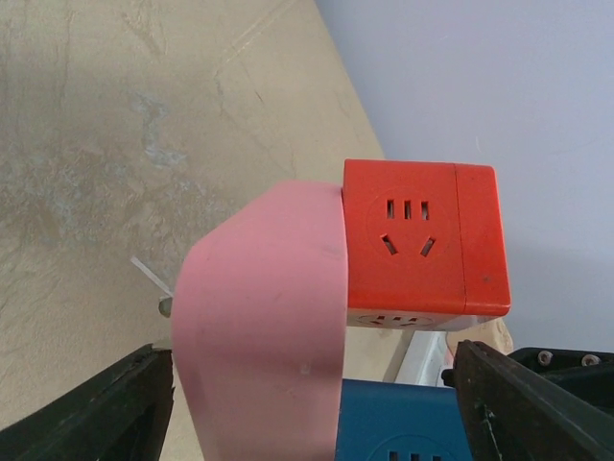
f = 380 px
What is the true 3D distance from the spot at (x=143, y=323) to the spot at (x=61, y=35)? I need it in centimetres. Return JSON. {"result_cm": 18.3}
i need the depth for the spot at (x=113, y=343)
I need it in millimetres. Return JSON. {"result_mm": 198}
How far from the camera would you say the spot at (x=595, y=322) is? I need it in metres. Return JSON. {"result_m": 0.568}
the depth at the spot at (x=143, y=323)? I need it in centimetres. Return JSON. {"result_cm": 21.3}
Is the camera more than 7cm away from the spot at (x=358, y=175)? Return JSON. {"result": true}
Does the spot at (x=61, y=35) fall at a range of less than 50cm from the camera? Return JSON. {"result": true}
